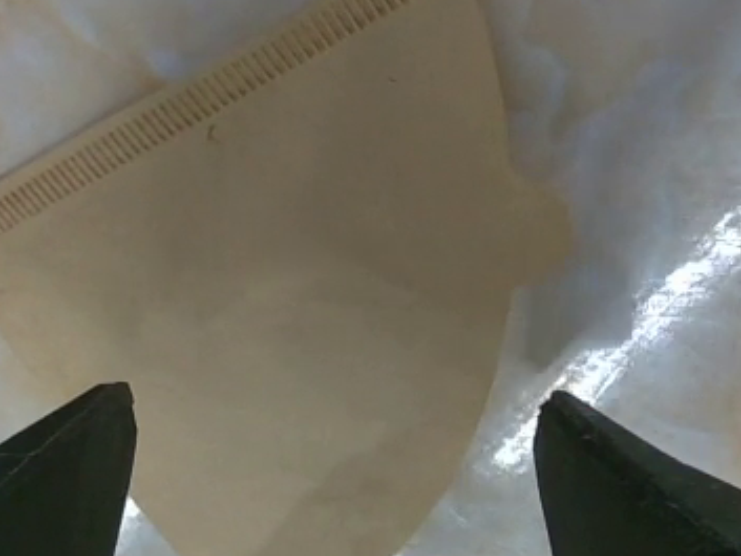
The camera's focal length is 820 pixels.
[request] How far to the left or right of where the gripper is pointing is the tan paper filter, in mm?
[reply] 8 left
